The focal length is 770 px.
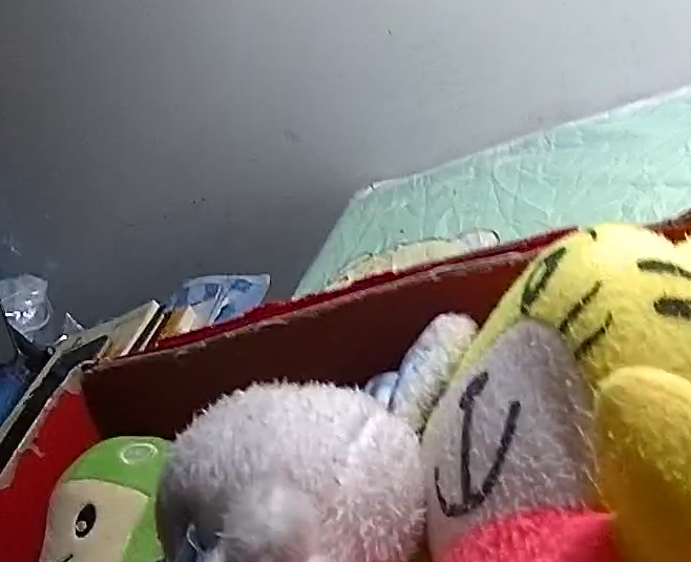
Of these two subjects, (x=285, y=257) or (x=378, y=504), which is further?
(x=285, y=257)

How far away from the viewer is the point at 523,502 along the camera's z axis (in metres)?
0.163

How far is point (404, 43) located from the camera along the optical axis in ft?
2.092

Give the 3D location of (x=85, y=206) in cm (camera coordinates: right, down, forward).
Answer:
(-28.7, -8.8, 84.0)

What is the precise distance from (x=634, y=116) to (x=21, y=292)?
2.205 feet

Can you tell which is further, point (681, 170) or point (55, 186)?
point (55, 186)

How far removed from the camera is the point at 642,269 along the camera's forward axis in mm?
167

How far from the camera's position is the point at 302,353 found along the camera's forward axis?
0.297 m

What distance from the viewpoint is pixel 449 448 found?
19.3 centimetres

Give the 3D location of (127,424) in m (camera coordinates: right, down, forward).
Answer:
(-0.101, 0.065, 0.349)

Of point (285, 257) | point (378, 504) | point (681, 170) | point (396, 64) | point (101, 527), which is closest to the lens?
point (378, 504)

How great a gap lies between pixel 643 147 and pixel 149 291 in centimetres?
57.3

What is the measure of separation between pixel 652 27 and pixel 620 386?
1.695 feet

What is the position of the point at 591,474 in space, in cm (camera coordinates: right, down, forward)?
(5.2, 3.9, 15.5)

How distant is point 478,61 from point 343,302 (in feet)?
1.352

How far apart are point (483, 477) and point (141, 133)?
665mm

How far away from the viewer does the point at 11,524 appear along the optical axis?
0.297 m

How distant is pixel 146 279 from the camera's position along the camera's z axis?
2.884ft

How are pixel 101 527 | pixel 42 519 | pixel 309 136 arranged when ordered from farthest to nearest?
pixel 309 136 → pixel 42 519 → pixel 101 527

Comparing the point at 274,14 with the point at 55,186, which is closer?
the point at 274,14

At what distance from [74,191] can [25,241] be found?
11.9 centimetres

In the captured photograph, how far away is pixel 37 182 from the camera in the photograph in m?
0.840

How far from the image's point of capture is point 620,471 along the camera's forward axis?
135mm
